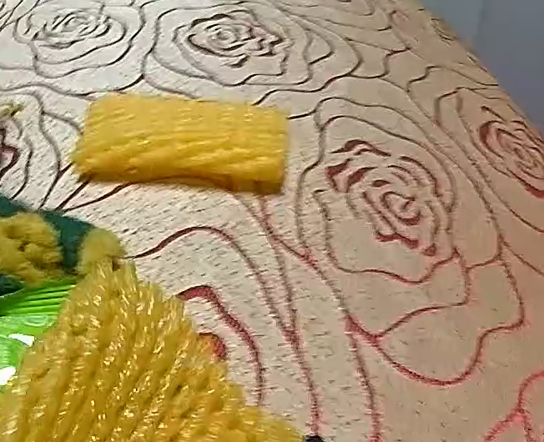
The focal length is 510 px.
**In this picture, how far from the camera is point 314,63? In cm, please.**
26.8 centimeters

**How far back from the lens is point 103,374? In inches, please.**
3.8 inches

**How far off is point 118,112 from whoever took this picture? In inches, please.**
7.5 inches

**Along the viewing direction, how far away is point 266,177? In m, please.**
0.180 meters

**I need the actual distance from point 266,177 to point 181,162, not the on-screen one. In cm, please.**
3.0 centimeters

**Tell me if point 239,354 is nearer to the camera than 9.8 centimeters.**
No

